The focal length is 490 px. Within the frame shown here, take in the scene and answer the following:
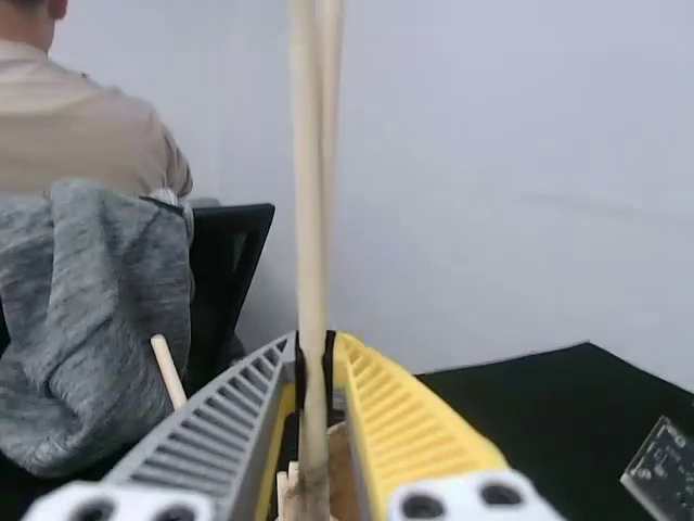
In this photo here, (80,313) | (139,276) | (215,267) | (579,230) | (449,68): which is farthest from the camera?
(449,68)

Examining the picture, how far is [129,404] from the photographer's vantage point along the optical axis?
41.8 cm

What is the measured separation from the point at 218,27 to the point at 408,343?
1.127 meters

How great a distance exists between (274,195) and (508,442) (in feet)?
4.201

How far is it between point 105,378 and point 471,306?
820 mm

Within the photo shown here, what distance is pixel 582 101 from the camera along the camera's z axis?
824mm

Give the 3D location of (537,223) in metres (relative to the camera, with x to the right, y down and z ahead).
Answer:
(0.372, -0.057, 0.907)

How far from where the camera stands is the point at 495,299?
100.6cm

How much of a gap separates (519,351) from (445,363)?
0.219m

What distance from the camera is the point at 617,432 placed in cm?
55.8

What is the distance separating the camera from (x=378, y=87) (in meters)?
1.293

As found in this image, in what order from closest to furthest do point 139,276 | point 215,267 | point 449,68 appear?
point 139,276 → point 215,267 → point 449,68

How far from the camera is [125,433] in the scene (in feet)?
1.361

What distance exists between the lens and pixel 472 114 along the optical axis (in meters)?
1.025

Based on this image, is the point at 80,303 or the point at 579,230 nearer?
the point at 80,303

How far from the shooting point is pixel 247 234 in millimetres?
632

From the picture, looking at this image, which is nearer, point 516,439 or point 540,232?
point 516,439

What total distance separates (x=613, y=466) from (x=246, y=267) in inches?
18.93

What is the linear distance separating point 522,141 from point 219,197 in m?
1.066

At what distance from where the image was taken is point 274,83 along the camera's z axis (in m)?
1.584

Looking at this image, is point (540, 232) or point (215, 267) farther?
point (540, 232)

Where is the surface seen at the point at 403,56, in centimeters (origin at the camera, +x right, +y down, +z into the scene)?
(16.8, -48.0, 120.3)

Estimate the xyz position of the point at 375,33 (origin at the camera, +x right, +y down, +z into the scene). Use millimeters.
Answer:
(108, -581, 1300)
